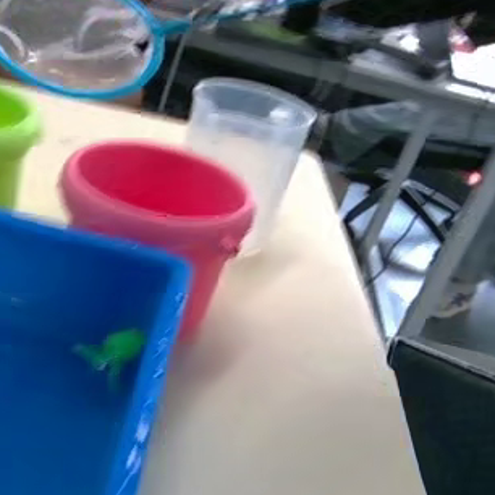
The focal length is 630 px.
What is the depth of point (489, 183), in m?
1.19
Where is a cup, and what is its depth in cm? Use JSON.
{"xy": [246, 131], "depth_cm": 42.3}
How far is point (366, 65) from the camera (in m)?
1.09
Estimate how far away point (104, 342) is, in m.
0.31
